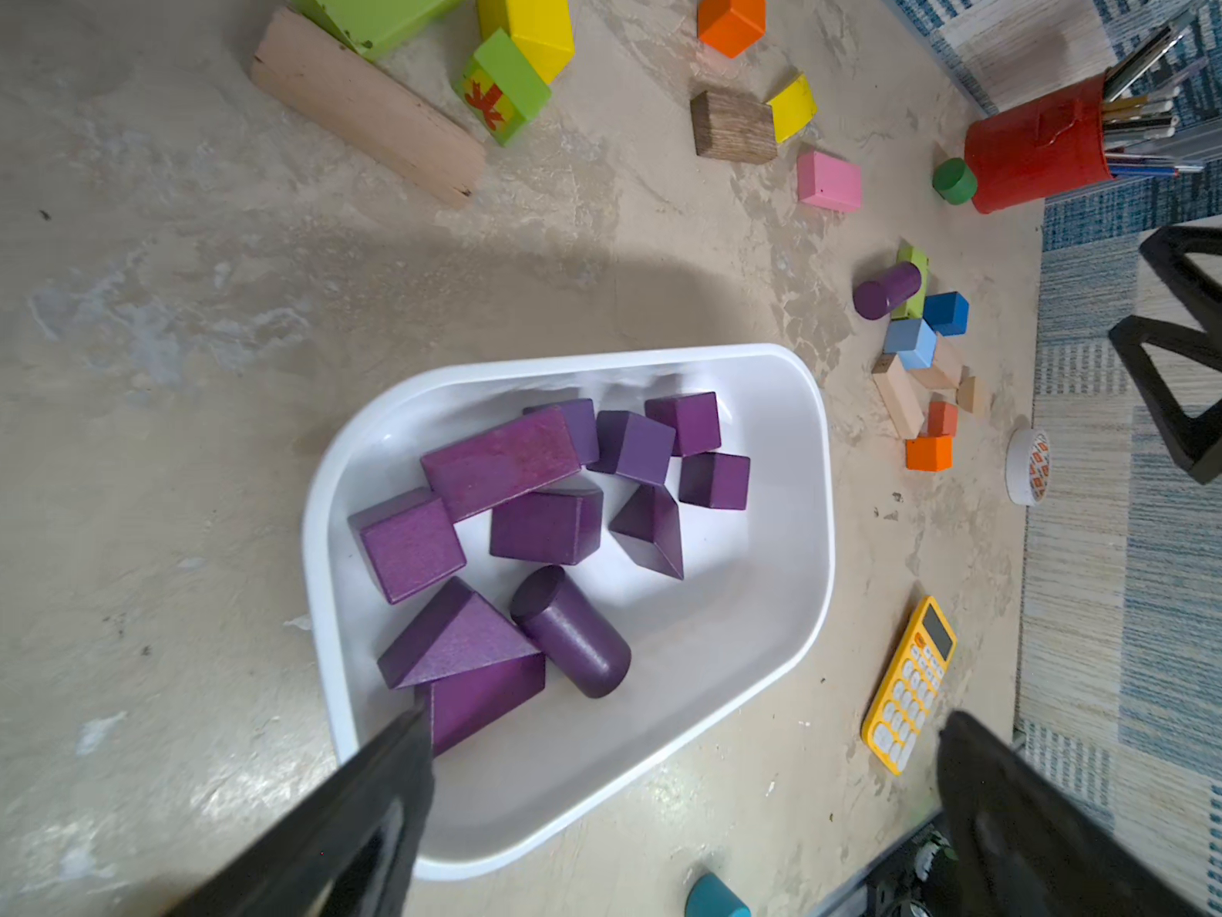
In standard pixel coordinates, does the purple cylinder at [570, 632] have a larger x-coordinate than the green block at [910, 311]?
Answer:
no
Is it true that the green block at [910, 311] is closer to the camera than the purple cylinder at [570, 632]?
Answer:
no
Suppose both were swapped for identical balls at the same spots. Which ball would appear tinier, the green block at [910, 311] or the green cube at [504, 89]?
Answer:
the green block
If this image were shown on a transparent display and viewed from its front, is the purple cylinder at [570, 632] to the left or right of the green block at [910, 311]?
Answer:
left
